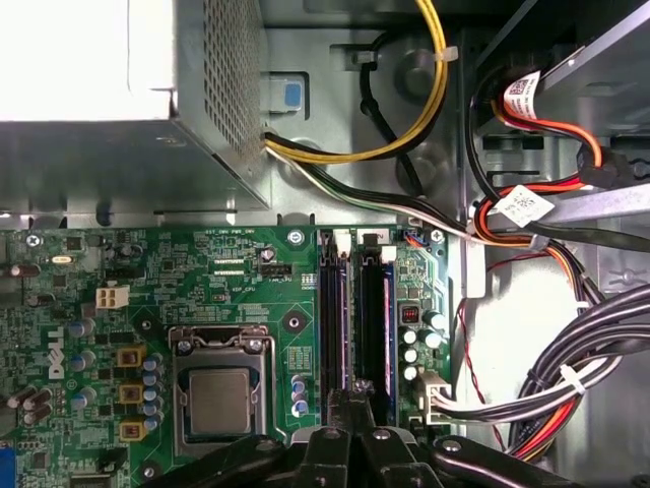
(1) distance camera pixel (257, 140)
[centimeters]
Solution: ~16.8 centimeters
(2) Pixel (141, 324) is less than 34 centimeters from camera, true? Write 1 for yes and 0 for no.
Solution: 1
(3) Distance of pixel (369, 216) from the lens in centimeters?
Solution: ~21.5 centimeters
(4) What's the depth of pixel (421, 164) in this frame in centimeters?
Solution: ~21.9 centimeters
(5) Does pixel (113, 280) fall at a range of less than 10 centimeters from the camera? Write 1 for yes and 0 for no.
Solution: 0
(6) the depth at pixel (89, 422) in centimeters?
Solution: ~20.3 centimeters
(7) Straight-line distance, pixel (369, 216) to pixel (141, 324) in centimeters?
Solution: ~13.0 centimeters
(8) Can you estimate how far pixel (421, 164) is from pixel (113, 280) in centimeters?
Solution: ~17.1 centimeters
